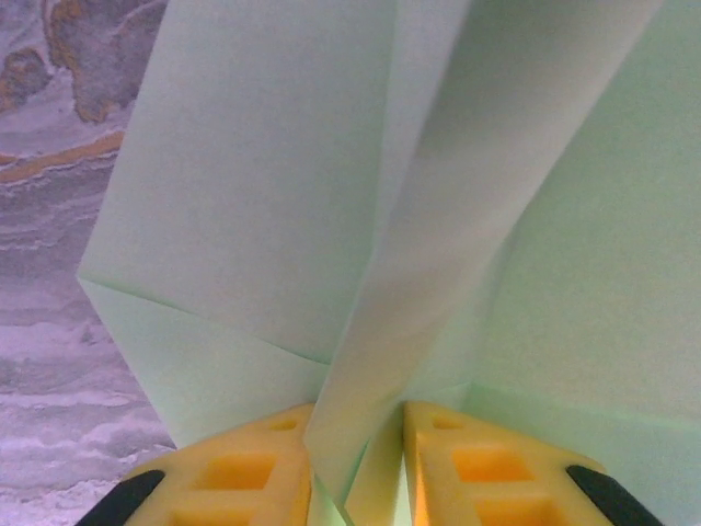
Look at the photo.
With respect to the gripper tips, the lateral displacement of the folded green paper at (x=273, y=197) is 1.7 centimetres to the left.
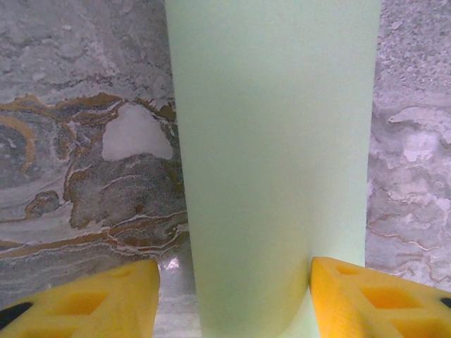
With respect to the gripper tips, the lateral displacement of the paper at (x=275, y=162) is 1.4 centimetres to the right.
